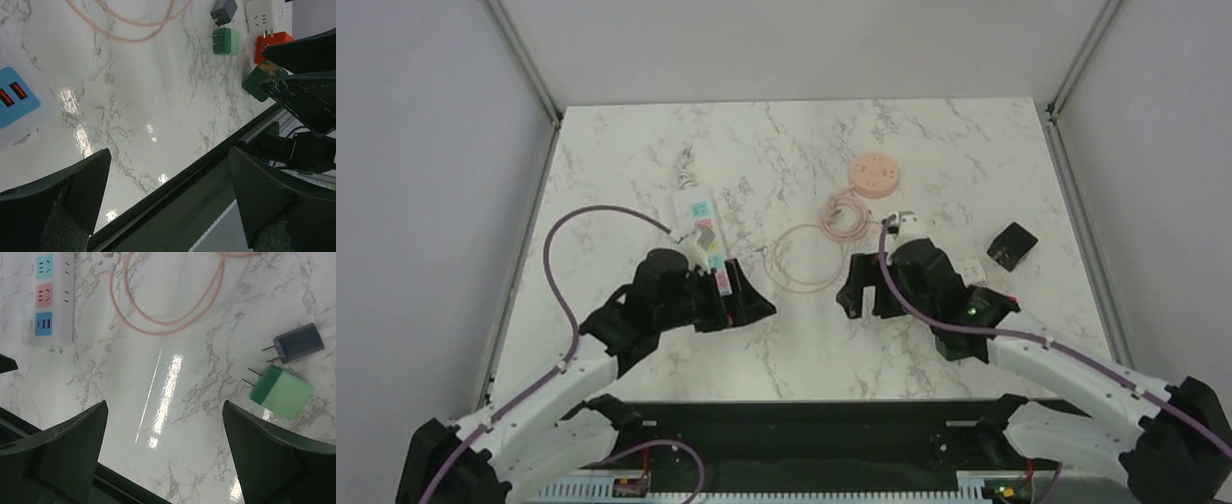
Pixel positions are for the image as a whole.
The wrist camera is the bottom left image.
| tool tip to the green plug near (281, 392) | 0.122 metres |
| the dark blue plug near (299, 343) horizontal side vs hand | right |
